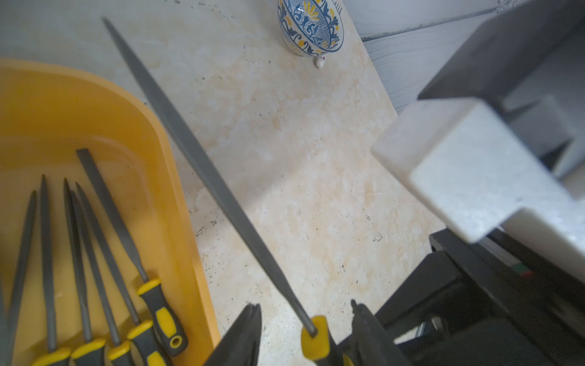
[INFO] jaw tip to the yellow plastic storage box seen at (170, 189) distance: 12 centimetres.
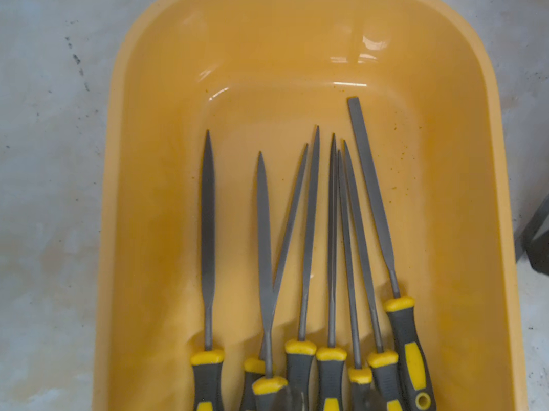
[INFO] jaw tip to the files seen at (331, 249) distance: 10 centimetres.
